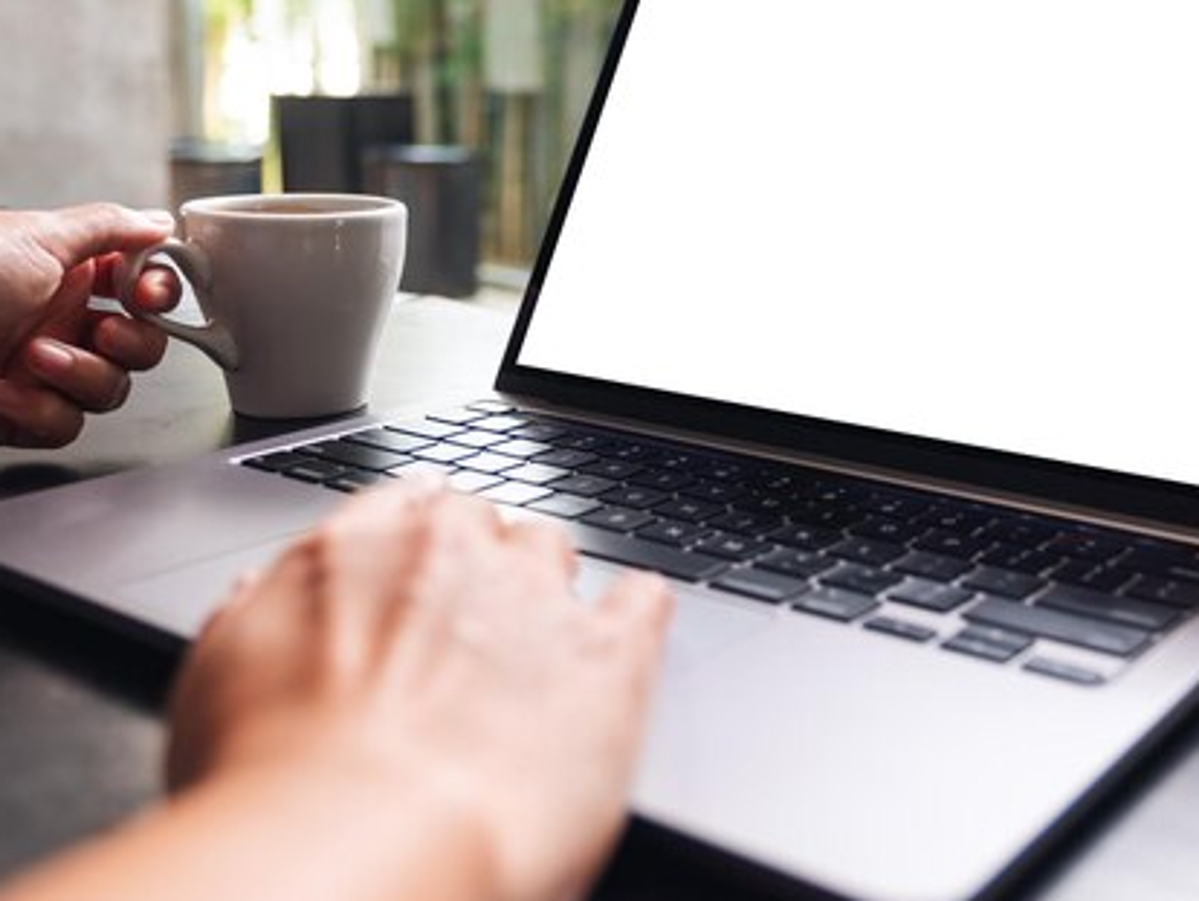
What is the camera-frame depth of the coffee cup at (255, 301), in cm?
75.5
